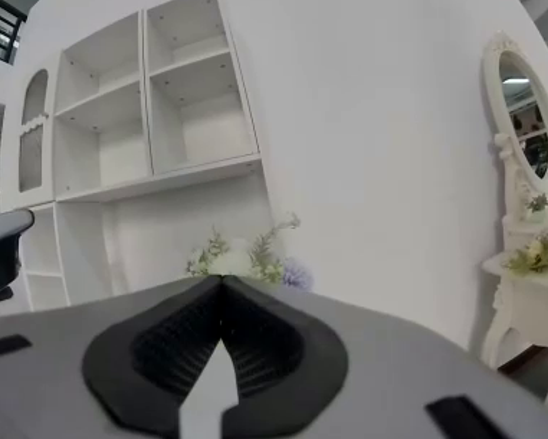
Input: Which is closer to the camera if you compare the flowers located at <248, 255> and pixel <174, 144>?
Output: Looks like the flowers located at <248, 255>.
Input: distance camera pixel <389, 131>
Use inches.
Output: Depth: 27.2 in.
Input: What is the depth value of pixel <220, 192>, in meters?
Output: 0.754 m.
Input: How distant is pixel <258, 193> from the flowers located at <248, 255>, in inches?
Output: Roughly 19.5 in in a straight line.
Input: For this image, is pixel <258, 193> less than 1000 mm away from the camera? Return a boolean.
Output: true
